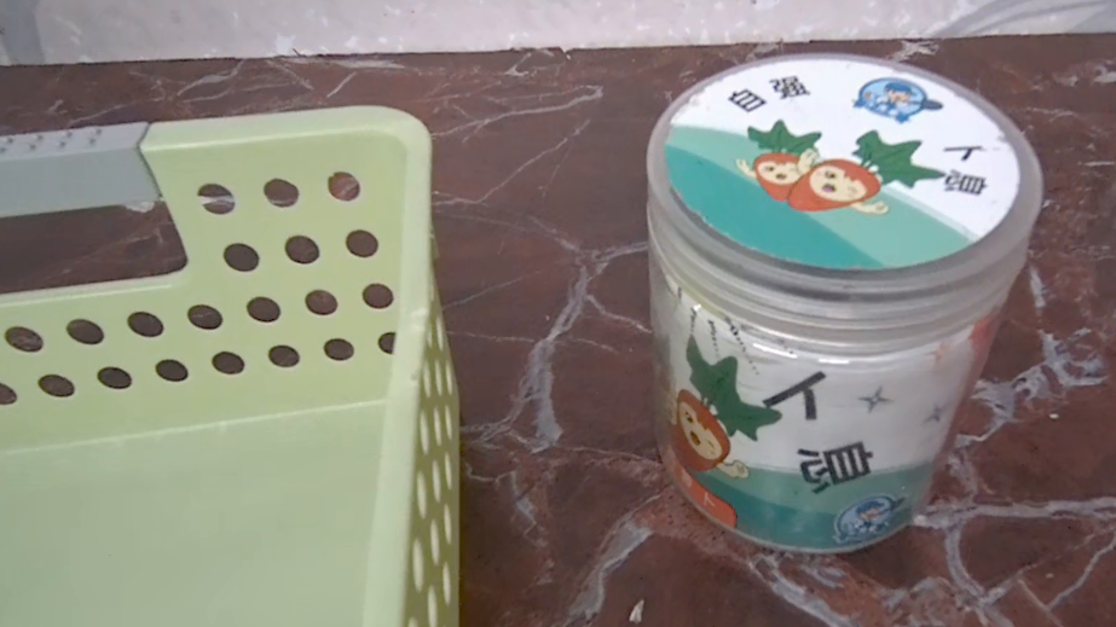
A puck slides from the printed jar horizontally toward the left border of the image. Will it go over the image's central vertical line?
yes
The printed jar would fall on which page of a book spread, right or left, if the image is printed mirrored?
left
